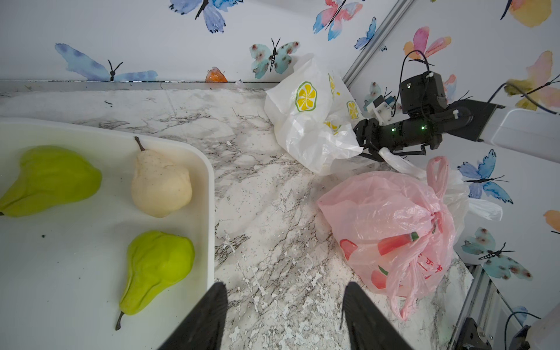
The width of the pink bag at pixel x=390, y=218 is 0.19 metres.
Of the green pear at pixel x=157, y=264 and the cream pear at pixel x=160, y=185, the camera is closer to the green pear.
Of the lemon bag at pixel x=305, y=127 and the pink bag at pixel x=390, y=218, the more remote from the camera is the lemon bag.
